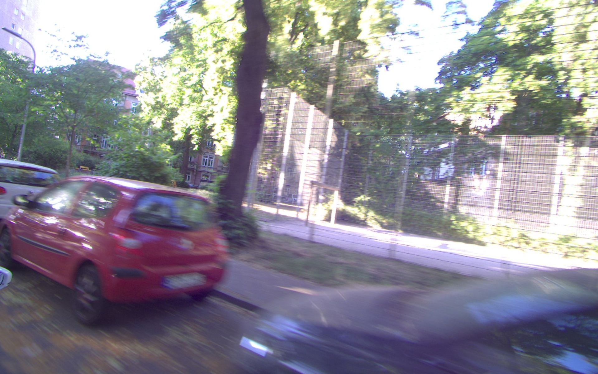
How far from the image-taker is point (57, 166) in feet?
69.3

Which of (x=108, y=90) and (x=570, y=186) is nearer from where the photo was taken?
(x=108, y=90)

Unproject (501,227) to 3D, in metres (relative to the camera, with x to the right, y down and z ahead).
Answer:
(11.07, 1.69, 16.88)

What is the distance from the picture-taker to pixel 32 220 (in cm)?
390

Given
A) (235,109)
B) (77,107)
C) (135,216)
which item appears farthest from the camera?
(77,107)

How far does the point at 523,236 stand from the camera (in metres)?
16.5

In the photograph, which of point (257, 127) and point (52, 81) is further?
point (52, 81)

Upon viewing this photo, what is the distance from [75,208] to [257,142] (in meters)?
4.23

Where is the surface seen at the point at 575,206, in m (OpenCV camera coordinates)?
(14.48, 0.56, 16.19)

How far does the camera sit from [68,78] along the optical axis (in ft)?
37.8

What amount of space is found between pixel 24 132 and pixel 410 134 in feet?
67.6

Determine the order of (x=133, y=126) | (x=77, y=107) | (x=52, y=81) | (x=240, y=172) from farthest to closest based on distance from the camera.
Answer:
1. (x=133, y=126)
2. (x=77, y=107)
3. (x=52, y=81)
4. (x=240, y=172)

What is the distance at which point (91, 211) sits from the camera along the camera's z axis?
3.56 meters

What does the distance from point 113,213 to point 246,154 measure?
420 cm

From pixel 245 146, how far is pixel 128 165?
10.4m

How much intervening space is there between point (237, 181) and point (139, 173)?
29.6 feet

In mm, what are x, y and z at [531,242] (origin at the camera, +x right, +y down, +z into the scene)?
(12154, 2401, 16161)

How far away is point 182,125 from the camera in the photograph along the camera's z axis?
1155 inches

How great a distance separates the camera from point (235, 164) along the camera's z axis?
731 cm

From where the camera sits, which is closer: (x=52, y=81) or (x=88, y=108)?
(x=52, y=81)

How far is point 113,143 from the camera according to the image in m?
16.5

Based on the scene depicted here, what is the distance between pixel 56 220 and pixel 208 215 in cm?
172

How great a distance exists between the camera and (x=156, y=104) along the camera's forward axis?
103 ft
